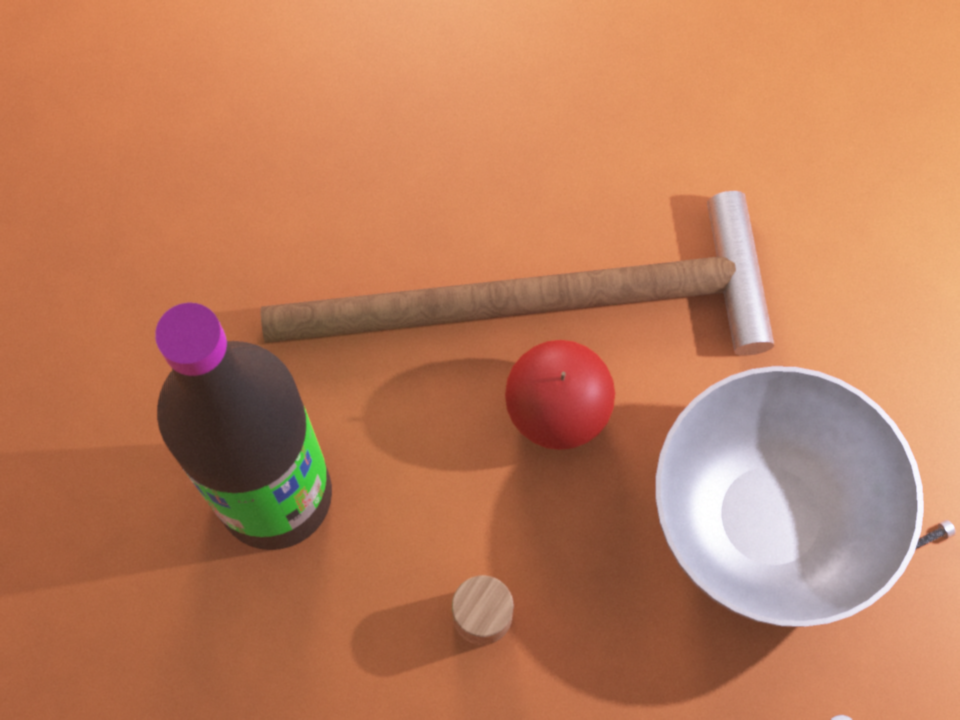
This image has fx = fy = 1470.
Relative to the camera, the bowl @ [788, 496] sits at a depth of 95.6cm.
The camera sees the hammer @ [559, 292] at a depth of 98.1cm.
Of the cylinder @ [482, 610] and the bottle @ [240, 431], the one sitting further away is the cylinder.
